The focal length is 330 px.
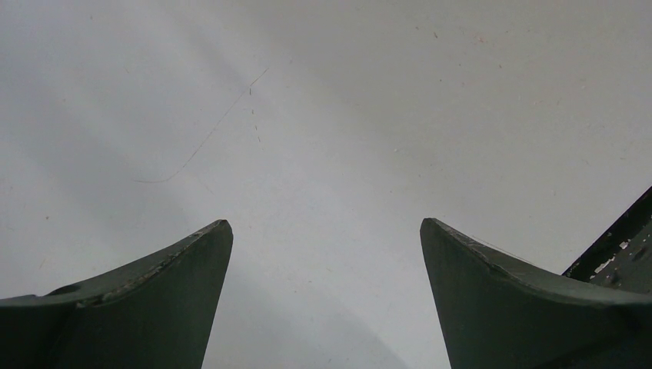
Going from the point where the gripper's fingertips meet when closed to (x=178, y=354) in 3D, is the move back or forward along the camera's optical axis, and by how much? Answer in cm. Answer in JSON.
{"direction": "back", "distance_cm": 5.1}

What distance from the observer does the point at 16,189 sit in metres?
0.321

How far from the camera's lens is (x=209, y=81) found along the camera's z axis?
31.2 cm

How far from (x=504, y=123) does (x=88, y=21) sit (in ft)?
1.348

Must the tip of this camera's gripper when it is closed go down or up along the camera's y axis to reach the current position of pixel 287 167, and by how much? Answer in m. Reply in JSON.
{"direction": "up", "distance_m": 0.034}

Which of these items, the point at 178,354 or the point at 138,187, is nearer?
the point at 178,354

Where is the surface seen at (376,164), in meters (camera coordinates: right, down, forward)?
(0.042, -0.018, 0.293)

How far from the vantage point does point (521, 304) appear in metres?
0.072

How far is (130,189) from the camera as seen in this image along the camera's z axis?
1.021 ft

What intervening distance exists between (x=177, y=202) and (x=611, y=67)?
40.2 centimetres

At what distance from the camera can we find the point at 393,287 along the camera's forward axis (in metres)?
0.284

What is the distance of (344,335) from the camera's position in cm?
28.5

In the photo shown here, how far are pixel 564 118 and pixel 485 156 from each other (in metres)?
0.075

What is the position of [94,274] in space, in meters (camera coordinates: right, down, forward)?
(-0.220, 0.085, 0.308)

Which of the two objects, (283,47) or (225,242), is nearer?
(225,242)

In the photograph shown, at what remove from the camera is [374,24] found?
30.2 cm

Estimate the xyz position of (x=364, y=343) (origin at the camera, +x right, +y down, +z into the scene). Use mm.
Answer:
(31, 136, 283)

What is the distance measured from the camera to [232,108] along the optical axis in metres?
0.308

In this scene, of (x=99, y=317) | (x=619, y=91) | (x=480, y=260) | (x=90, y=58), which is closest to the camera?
(x=99, y=317)

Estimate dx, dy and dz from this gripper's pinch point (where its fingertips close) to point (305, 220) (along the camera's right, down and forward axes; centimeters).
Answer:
(-1.9, 1.2, 14.5)

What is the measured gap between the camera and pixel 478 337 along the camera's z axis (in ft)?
0.304

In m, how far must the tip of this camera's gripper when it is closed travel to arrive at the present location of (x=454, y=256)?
0.059

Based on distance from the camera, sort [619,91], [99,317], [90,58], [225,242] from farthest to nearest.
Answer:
[90,58]
[619,91]
[225,242]
[99,317]

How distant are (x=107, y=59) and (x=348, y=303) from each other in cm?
32.9

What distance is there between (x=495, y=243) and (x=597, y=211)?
8.8 centimetres

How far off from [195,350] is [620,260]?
12.82 inches
